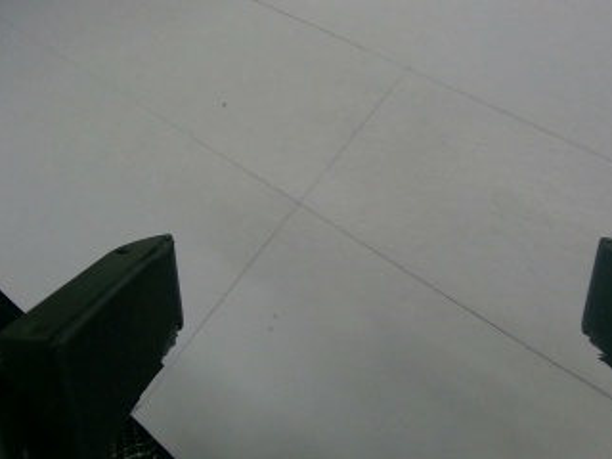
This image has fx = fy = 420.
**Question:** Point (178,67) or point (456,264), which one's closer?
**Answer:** point (456,264)

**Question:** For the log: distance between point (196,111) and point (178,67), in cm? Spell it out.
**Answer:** three centimetres

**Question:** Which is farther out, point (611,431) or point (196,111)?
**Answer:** point (196,111)

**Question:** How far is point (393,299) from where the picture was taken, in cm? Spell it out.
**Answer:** seventeen centimetres

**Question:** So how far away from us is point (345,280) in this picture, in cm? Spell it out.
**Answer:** eighteen centimetres

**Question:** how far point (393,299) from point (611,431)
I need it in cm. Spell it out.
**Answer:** nine centimetres

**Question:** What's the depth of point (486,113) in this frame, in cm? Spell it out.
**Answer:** twenty centimetres

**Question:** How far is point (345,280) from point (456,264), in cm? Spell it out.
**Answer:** five centimetres

